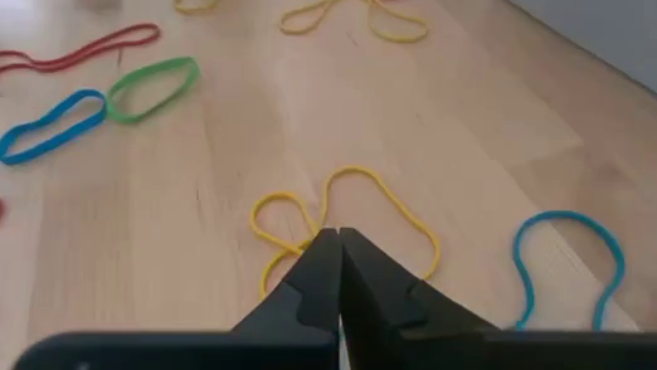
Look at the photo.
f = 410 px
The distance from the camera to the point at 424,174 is 21.1 cm.
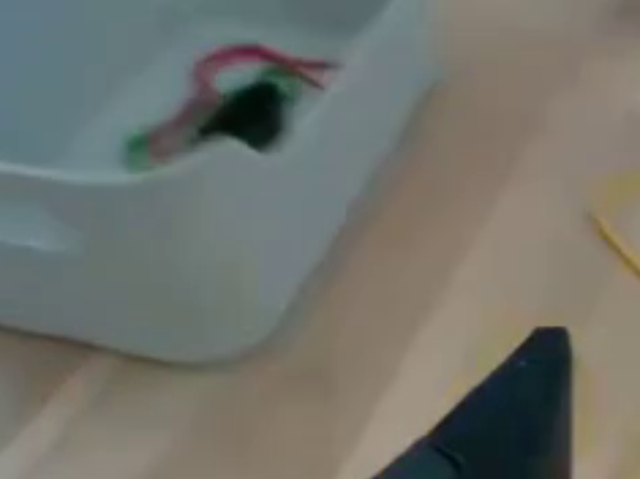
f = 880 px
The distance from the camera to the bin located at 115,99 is 39.0 cm.
